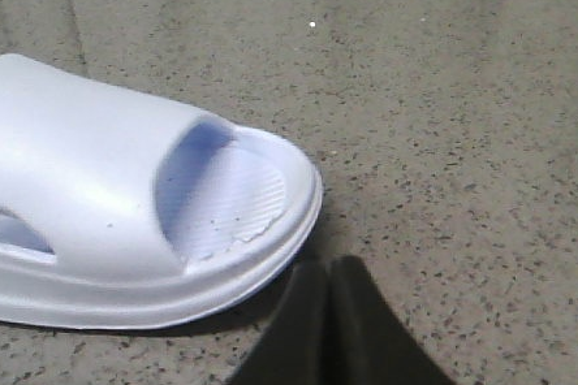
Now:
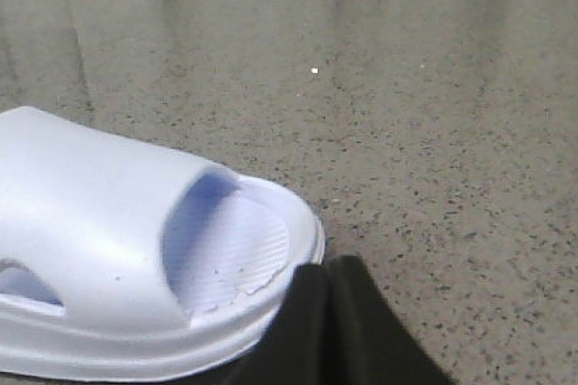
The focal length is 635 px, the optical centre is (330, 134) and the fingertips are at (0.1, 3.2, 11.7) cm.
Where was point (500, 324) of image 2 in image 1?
[501, 272]
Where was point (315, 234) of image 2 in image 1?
[313, 185]
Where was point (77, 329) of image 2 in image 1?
[69, 277]
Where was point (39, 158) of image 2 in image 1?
[27, 104]
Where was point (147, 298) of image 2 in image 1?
[141, 246]
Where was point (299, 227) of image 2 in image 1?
[297, 178]
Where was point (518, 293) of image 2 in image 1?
[520, 242]
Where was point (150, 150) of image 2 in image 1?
[142, 99]
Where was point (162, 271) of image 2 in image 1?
[155, 219]
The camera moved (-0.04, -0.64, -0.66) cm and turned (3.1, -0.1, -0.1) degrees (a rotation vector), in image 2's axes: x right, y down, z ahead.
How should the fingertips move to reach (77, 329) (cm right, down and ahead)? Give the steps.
Match in image 1: (69, 277)
Lens distortion: small
Without the rotation = (69, 277) rotated by (-3.1, 0.1, 0.1) degrees = (66, 313)
Parallax in y = 313 - 329 = -16 px
Pixels from centre = 313 - 134 = 179 px
Depth = (focal length · move down - pixels from centre · move ahead) / parallax = (635 · (-0.64) - 179 · (-0.66)) / (-16) = (-406.4 - (-118.14)) / (-16) = -288.26 / (-16) = 18.0 cm
Right of the camera = (x - centre x) · depth / focal length = (77 - 330) · 18.0 / 635 = -7.2 cm
Down from the camera = (y - centre y) · depth / focal length = (329 - 134) · 18.0 / 635 = 5.5 cm
From the fingertips = (right, down, depth) - fingertips = (-7.2, 5.5, 18.0) - (0.1, 3.2, 11.7) = (-7.3, 2.3, 6.3) cm
Would closing now pinch that exact spot? no
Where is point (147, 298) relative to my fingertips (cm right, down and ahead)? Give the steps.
Match in image 1: (141, 246)
Lens distortion: small
Without the rotation = (141, 246) rotated by (-3.1, 0.1, 0.1) degrees = (140, 281)
Parallax in y = 281 - 298 = -17 px
Pixels from centre = 281 - 134 = 147 px
Depth = (focal length · move down - pixels from centre · move ahead) / parallax = (635 · (-0.64) - 147 · (-0.66)) / (-17) = (-406.4 - (-97.02)) / (-17) = -309.38 / (-17) = 18.2 cm
Right of the camera = (x - centre x) · depth / focal length = (147 - 330) · 18.2 / 635 = -5.2 cm
Down from the camera = (y - centre y) · depth / focal length = (298 - 134) · 18.2 / 635 = 4.7 cm
From the fingertips = (right, down, depth) - fingertips = (-5.2, 4.7, 18.2) - (0.1, 3.2, 11.7) = (-5.3, 1.5, 6.5) cm
Would closing now pinch that exact spot? no
